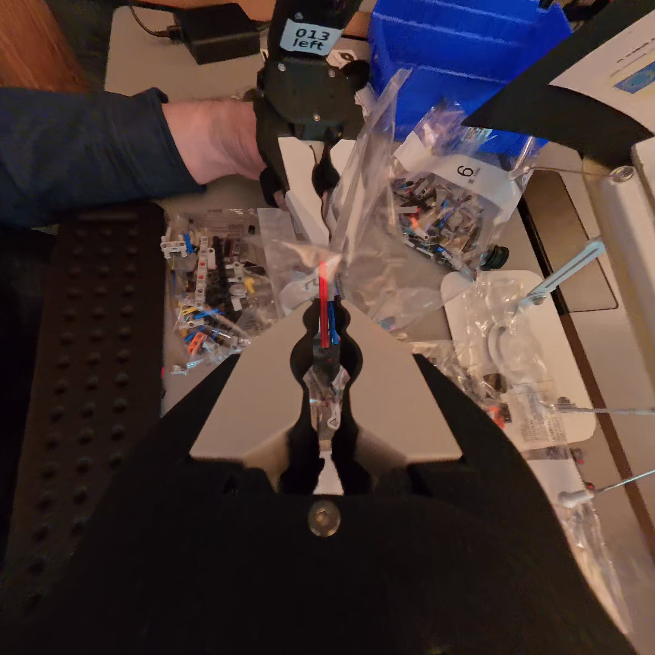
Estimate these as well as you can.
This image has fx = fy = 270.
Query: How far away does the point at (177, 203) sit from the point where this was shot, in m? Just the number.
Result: 0.326
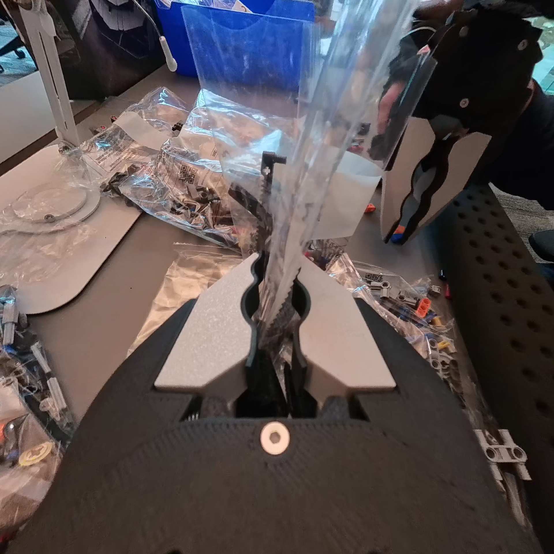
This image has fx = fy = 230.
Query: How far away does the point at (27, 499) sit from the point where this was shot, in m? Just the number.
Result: 0.116
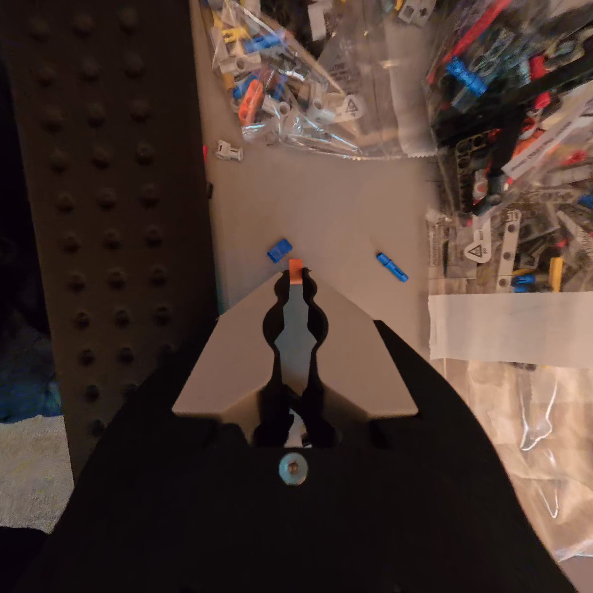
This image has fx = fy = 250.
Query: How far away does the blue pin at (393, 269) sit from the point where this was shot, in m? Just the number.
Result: 0.157
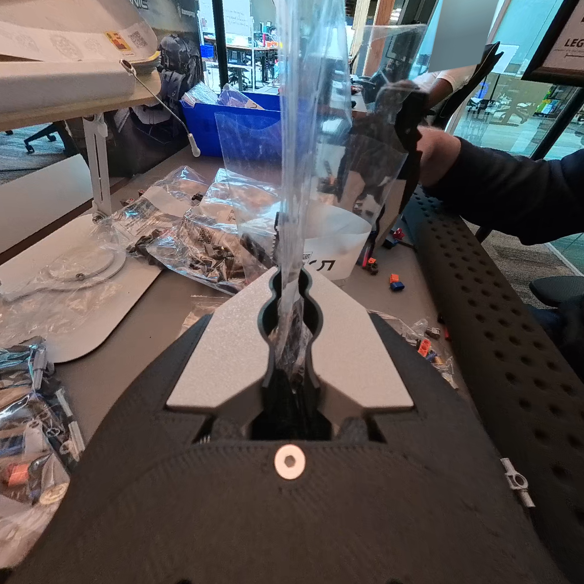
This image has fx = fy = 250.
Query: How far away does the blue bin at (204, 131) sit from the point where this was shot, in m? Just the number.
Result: 0.540
